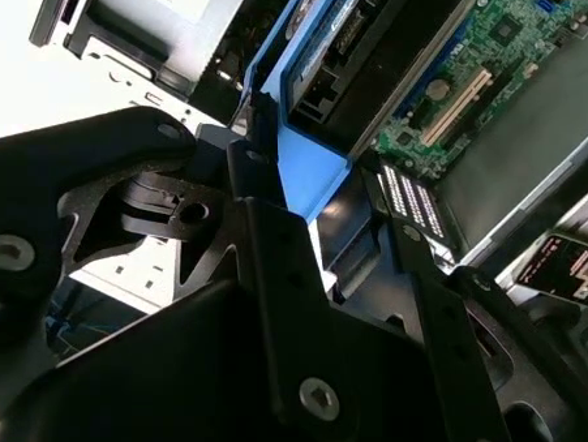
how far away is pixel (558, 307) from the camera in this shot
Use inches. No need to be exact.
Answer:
Roughly 25in
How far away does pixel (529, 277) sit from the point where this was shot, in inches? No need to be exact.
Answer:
Roughly 24in
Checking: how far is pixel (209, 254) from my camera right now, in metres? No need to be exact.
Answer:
Roughly 0.10m
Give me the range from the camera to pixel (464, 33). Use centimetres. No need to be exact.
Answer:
Roughly 44cm
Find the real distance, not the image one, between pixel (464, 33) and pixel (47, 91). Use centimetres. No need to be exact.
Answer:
Roughly 40cm
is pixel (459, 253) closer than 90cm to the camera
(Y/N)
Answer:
Y
